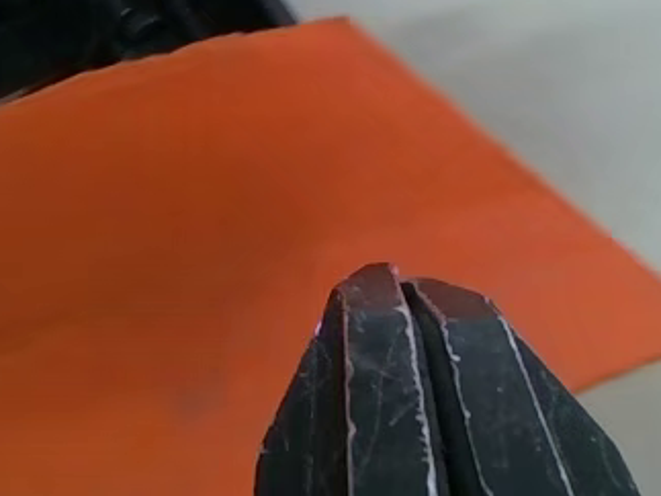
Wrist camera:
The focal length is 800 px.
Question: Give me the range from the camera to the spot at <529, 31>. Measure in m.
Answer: 0.20

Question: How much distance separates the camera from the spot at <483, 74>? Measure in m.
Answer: 0.19

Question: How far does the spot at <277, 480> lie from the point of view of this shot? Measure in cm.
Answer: 6

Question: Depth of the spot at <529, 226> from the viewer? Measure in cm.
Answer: 16

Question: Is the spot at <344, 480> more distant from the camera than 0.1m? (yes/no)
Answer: no

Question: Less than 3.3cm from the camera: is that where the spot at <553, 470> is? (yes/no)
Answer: no

